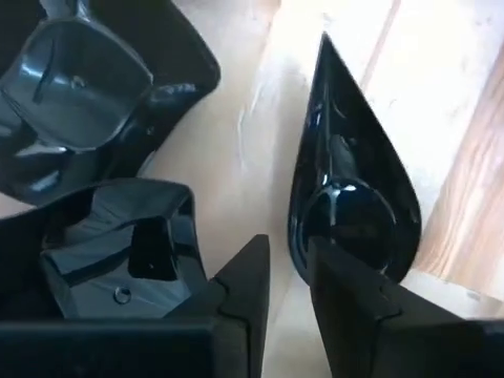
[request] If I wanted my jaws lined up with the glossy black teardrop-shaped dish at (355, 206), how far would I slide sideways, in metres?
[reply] 0.024m to the right
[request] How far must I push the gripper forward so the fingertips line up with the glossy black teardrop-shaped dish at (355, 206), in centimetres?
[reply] 1.3cm
